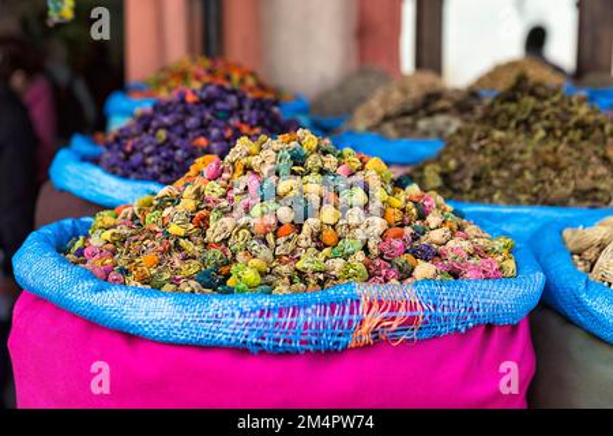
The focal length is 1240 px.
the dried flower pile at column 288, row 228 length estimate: 49 centimeters
